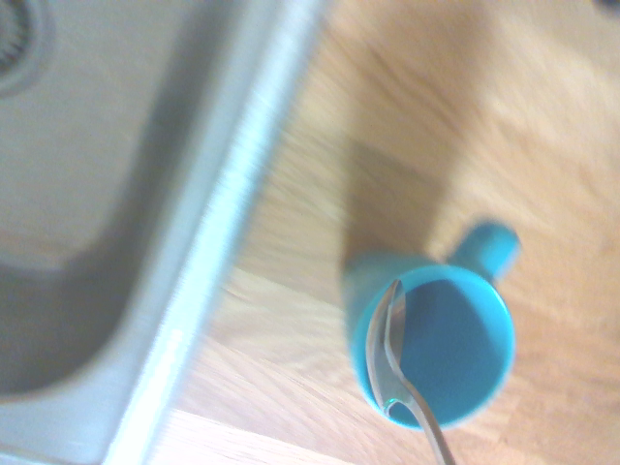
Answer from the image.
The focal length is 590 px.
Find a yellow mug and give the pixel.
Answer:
can't see any yellow mug
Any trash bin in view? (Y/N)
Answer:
N
